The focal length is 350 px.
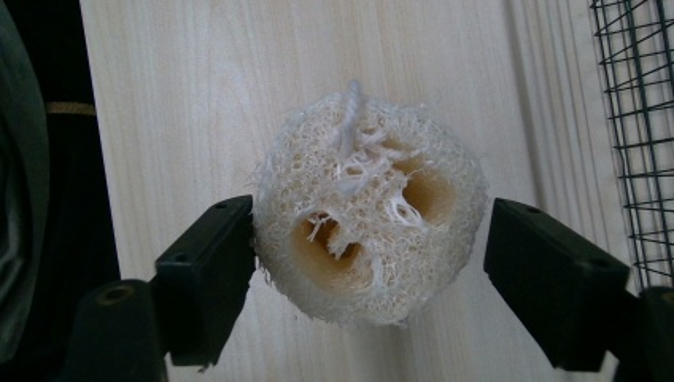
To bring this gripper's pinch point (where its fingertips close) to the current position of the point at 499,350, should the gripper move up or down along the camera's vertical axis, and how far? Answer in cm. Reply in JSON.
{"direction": "down", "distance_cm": 6.6}

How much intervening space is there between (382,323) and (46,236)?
0.29 meters

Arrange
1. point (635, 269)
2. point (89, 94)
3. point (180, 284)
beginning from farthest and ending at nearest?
point (89, 94) → point (635, 269) → point (180, 284)

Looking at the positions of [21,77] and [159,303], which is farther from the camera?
[21,77]

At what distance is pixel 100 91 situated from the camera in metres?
0.17

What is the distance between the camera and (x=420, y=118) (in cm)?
7.6

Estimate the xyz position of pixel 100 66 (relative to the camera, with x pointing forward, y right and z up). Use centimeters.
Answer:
(17.4, -11.9, 6.4)

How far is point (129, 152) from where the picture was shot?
172 millimetres

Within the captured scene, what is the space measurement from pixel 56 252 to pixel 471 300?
29.4cm

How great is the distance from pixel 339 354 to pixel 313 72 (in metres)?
0.14

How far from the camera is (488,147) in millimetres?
162

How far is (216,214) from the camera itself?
0.08 meters

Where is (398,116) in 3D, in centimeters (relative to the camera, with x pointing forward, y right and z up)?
(7.5, 1.4, 1.6)

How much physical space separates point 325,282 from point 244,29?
0.14m

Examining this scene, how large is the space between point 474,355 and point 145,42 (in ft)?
0.73

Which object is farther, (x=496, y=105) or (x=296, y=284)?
(x=496, y=105)

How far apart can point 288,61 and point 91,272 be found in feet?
0.77

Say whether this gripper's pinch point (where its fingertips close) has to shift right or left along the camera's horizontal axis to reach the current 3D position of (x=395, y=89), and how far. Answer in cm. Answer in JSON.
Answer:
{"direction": "right", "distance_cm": 1.9}

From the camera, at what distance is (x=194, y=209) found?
0.17 metres

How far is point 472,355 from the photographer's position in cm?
16.1

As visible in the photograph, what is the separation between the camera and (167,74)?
172 millimetres

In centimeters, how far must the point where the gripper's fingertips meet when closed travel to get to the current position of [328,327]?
7.9

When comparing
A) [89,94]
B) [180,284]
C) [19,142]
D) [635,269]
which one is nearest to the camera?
[180,284]

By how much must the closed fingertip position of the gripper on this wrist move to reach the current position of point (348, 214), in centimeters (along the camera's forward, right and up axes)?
(-3.7, -0.6, 0.3)

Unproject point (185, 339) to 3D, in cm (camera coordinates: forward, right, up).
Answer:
(6.8, -3.0, -2.9)

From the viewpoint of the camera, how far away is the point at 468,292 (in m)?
0.16
